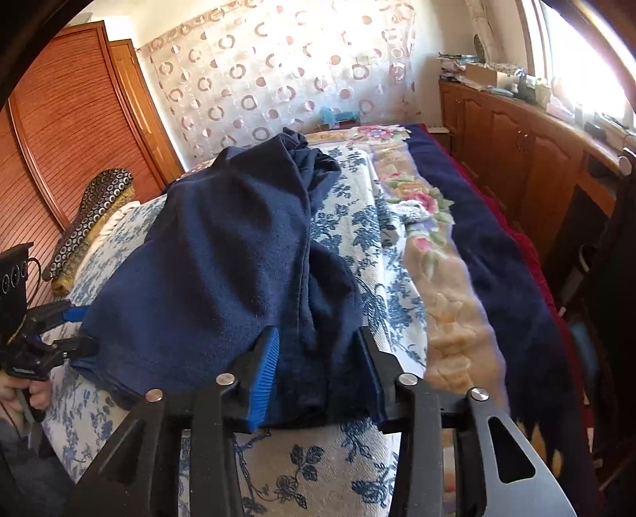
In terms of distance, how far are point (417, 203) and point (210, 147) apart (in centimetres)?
222.5

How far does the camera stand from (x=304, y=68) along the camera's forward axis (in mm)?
1526

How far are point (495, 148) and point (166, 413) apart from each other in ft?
5.535

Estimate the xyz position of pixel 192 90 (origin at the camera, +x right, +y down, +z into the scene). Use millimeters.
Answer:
(-1146, -1687, 1627)

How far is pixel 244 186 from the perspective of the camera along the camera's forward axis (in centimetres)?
18.5

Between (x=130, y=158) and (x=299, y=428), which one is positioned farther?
(x=130, y=158)

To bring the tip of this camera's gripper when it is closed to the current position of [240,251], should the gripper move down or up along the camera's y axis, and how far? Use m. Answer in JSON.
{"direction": "up", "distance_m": 0.050}

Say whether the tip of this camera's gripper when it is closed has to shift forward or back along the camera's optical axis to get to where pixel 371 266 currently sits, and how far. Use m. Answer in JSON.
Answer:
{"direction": "forward", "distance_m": 0.039}

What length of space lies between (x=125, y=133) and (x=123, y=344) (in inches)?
60.68

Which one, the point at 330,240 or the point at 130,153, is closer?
the point at 330,240

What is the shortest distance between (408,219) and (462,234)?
5.91 inches

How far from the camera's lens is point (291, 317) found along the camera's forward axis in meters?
0.133

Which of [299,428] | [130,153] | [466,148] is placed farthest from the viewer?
[466,148]

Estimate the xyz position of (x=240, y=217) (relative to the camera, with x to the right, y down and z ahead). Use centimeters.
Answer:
(-5.4, -4.0, 17.0)

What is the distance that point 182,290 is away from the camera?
0.153m

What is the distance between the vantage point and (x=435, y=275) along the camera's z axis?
48.7cm

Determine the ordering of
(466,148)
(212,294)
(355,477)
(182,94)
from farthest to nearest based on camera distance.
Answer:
(182,94) → (466,148) → (212,294) → (355,477)

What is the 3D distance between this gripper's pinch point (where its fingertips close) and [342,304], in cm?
2.6

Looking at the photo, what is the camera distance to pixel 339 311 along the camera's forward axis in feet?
0.452

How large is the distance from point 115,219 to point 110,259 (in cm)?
18.0

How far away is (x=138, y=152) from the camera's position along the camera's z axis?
1084 mm

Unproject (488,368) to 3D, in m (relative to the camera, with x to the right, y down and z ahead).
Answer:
(0.290, 0.162, 0.319)

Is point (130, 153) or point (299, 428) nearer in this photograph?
point (299, 428)

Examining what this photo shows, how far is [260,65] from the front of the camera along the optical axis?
149.3 cm

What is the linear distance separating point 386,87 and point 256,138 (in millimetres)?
1250

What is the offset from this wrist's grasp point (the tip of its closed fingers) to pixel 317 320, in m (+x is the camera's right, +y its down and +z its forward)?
(0.000, -0.009, 0.010)

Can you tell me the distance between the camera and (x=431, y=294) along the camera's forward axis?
460 mm
